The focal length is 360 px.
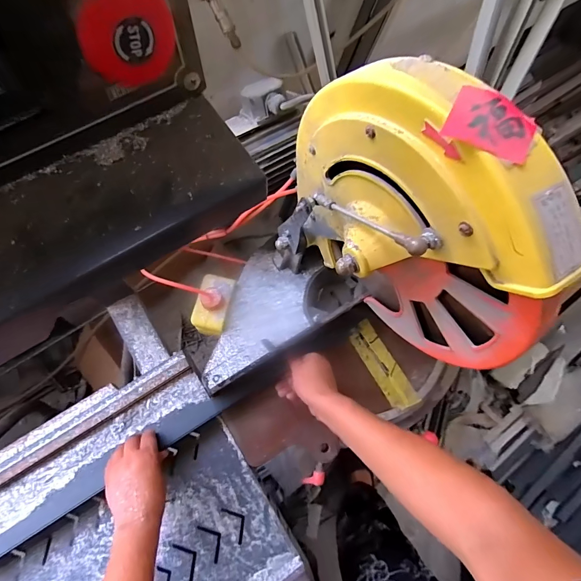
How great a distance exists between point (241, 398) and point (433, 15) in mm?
868

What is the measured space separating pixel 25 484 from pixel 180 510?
24.8cm

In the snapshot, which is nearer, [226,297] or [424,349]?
[424,349]

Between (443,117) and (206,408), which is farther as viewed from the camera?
(206,408)

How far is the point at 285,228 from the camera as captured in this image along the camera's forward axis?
523 millimetres

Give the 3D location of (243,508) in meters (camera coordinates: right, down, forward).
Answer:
(-0.077, 0.342, 0.572)

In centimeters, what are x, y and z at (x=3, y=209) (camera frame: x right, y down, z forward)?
(-14.8, -4.2, 17.2)

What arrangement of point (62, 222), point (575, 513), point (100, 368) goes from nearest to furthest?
point (62, 222)
point (100, 368)
point (575, 513)

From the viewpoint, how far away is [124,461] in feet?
1.60

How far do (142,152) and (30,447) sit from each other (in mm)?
606

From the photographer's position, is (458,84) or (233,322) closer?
(458,84)

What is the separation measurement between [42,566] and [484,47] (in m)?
1.09

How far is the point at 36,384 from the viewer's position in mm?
1136

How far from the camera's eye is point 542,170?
0.23 m

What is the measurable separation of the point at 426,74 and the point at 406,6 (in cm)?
65.0

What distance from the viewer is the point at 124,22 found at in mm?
130

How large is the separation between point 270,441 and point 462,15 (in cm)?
90.0

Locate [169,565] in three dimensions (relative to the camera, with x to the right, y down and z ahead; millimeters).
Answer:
(-185, 412, 542)

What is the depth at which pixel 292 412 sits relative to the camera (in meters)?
0.62

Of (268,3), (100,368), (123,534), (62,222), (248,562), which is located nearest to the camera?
(62,222)

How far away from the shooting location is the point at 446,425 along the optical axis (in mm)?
1326

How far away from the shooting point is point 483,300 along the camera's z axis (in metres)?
0.32

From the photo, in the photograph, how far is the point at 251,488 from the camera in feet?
1.91
